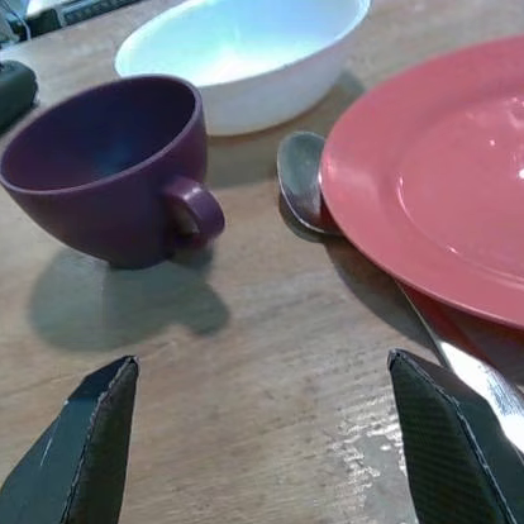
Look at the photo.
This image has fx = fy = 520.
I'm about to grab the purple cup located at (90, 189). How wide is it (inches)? Maybe 3.3 inches.
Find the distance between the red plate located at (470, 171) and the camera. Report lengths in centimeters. 24.2 centimeters, roughly.
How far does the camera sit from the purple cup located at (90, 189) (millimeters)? Approximately 200 millimeters.
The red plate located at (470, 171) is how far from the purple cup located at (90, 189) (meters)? ~0.174 meters
